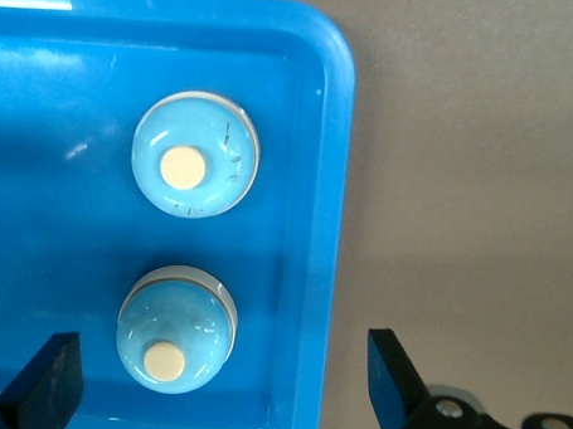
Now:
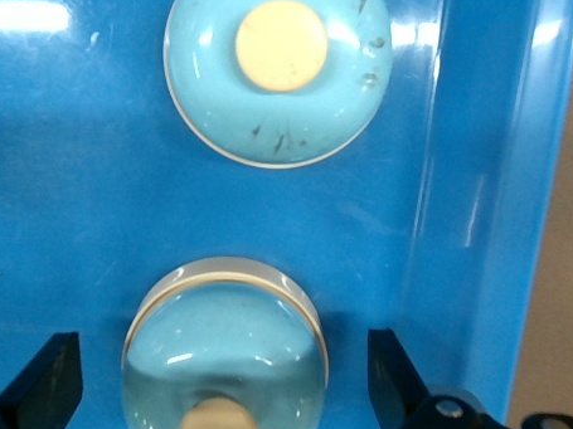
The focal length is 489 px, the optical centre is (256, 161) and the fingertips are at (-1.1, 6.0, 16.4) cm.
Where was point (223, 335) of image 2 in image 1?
[168, 310]
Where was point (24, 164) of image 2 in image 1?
[59, 215]
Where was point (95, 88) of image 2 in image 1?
[97, 171]
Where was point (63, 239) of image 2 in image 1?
[83, 257]
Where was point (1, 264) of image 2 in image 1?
[47, 272]
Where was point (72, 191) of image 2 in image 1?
[87, 230]
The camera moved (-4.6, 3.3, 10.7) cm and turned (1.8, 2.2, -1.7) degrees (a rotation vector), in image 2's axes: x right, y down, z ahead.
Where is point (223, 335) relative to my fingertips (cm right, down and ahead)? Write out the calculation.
Same point in image 1: (168, 310)
Lens distortion: small
Without the rotation = (168, 310) rotated by (-1.8, -2.2, 1.7) degrees = (143, 325)
Parallax in x = 143 - 223 = -80 px
Pixels from centre = 143 - 256 = -113 px
Depth = (focal length · move right - pixels from centre · move ahead) / parallax = (489 · (-4.6) - (-113) · 10.7) / (-80) = (-2249.4 - (-1209.1)) / (-80) = -1040.3 / (-80) = 13.0 cm
Right of the camera = (x - centre x) · depth / focal length = (223 - 256) · 13.0 / 489 = -0.9 cm
Down from the camera = (y - centre y) · depth / focal length = (335 - 161) · 13.0 / 489 = 4.6 cm
Offset = (right, down, depth) - fingertips = (-0.9, 4.6, 13.0) - (-1.1, 6.0, 16.4) = (0.2, -1.4, -3.4) cm
If I closed now, would that point be between the fingertips? maybe
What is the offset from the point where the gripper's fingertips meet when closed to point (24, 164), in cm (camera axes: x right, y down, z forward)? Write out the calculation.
Same point in image 1: (59, 215)
Lens distortion: small
Without the rotation = (59, 215) rotated by (-1.8, -2.2, 1.7) degrees = (34, 225)
Parallax in y = 225 - 164 = 61 px
Pixels from centre = 225 - 161 = 64 px
Depth = (focal length · move down - pixels from centre · move ahead) / parallax = (489 · 3.3 - 64 · 10.7) / 61 = (1613.7 - 684.8) / 61 = 928.9 / 61 = 15.2 cm
Right of the camera = (x - centre x) · depth / focal length = (24 - 256) · 15.2 / 489 = -7.2 cm
Down from the camera = (y - centre y) · depth / focal length = (164 - 161) · 15.2 / 489 = 0.1 cm
Offset = (right, down, depth) - fingertips = (-7.2, 0.1, 15.2) - (-1.1, 6.0, 16.4) = (-6.1, -5.9, -1.2) cm
If I closed now, would that point be between the fingertips? no
